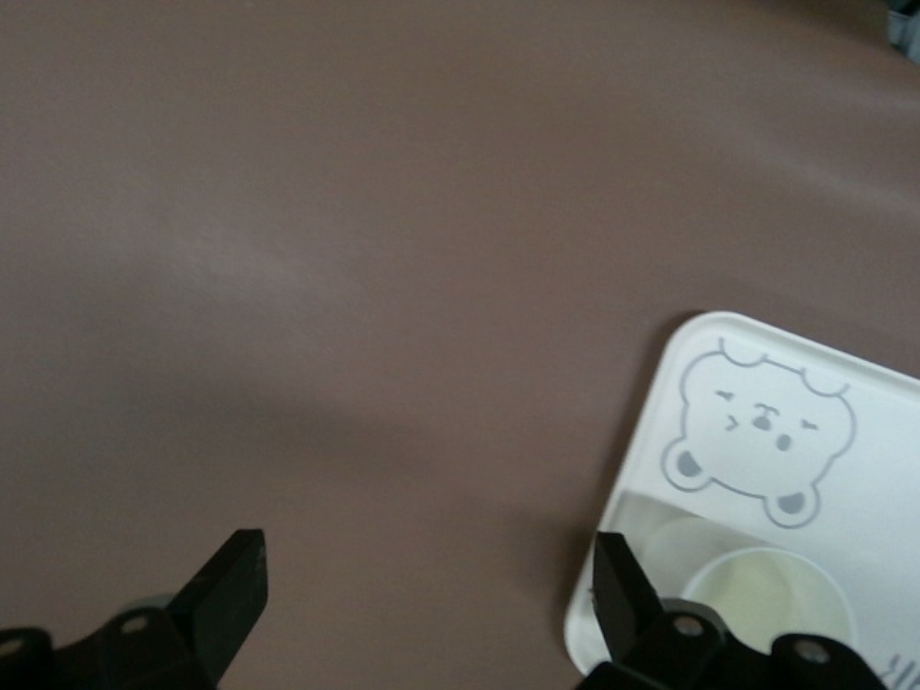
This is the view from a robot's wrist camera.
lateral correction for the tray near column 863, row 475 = Right
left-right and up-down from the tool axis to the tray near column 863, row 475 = 23.8 centimetres to the right / 2.2 centimetres down
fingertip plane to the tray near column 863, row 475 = 15.1 centimetres
